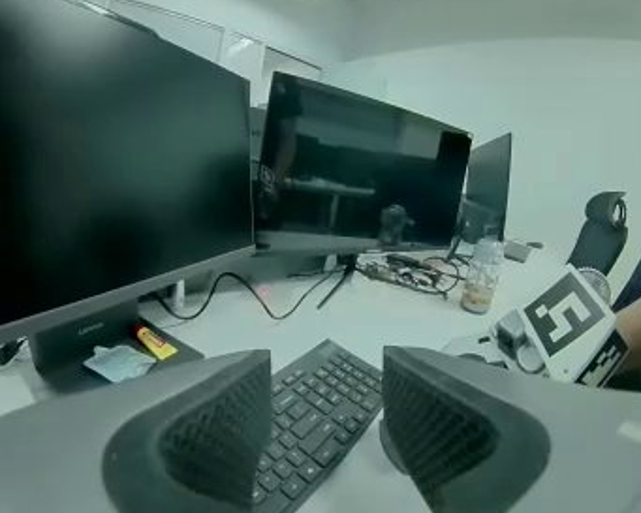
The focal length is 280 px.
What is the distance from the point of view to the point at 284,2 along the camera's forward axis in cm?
255.6

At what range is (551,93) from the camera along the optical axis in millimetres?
1852

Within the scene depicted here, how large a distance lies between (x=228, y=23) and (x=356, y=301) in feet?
10.54

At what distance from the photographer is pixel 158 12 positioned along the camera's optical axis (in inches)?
72.92

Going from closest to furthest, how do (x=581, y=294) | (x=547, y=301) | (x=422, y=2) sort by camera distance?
(x=581, y=294) → (x=547, y=301) → (x=422, y=2)

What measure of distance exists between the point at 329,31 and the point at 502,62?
231.2cm

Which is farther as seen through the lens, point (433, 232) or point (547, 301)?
point (433, 232)

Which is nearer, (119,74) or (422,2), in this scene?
(119,74)

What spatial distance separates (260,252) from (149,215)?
274mm

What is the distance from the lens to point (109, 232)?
0.883ft

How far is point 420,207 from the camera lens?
730mm

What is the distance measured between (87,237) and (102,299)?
0.07 meters

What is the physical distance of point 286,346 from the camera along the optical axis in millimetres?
477

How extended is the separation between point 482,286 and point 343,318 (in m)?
0.36

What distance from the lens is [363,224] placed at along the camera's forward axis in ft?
2.17

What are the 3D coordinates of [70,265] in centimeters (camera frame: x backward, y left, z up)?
(-23.2, 24.7, -1.8)

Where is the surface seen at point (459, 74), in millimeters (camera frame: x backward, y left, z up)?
(-2396, -1480, 1891)

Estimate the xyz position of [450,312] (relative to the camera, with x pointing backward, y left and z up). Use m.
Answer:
(-0.656, -0.313, -0.144)

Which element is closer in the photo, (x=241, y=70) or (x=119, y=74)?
(x=119, y=74)

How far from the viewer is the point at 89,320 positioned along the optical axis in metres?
0.33

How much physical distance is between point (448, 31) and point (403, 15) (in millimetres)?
709

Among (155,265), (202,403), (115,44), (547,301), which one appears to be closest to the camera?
(202,403)

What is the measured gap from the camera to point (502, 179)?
680 millimetres
